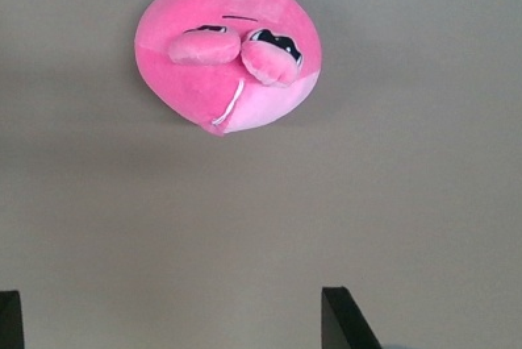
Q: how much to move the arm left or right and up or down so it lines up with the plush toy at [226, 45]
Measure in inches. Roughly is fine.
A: right 1, up 3
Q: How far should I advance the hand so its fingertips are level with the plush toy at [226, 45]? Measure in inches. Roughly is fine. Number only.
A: 10
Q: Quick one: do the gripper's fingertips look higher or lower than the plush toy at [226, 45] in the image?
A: lower
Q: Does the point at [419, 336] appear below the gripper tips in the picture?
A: yes
